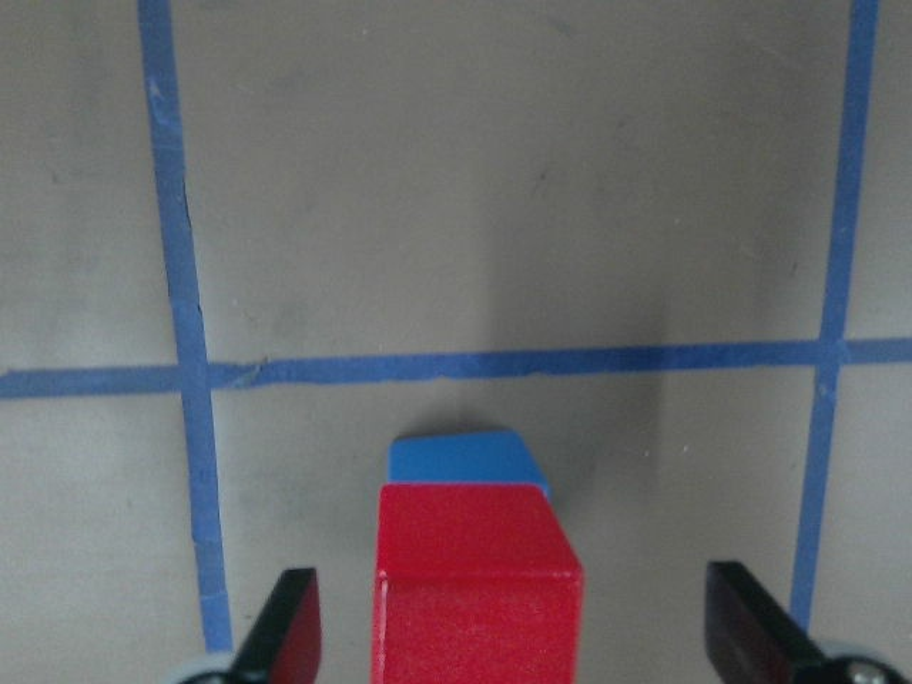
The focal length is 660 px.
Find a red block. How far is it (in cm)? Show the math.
Location: (479, 570)
Endpoints: (375, 584), (582, 584)
Size in the image = 582 − 375 = 207 px
Real size ≈ 4.7 cm
Depth = focal length × real size / size in the image = 660 × 4.7 / 207 = 15.0 cm
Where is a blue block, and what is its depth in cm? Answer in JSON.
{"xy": [479, 456], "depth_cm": 22.3}
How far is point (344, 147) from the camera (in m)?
0.220
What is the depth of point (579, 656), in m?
0.270
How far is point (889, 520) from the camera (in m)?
0.272
